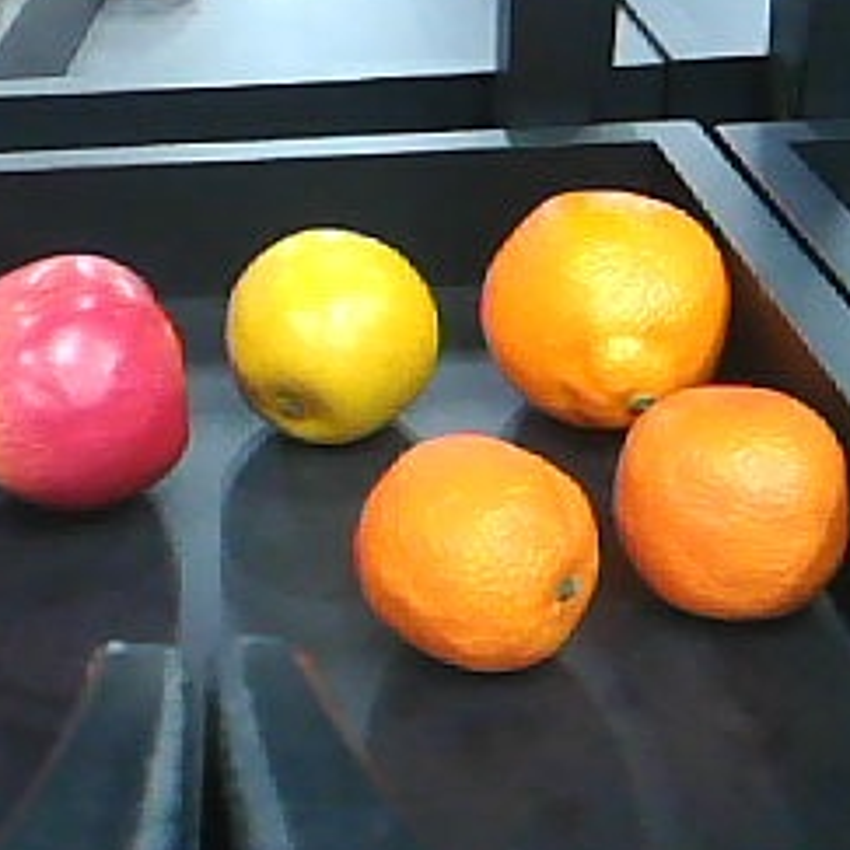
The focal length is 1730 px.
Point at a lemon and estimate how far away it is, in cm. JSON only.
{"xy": [327, 323], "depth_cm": 65.0}
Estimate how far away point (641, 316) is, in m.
0.639
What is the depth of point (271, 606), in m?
0.592
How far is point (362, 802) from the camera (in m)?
0.095
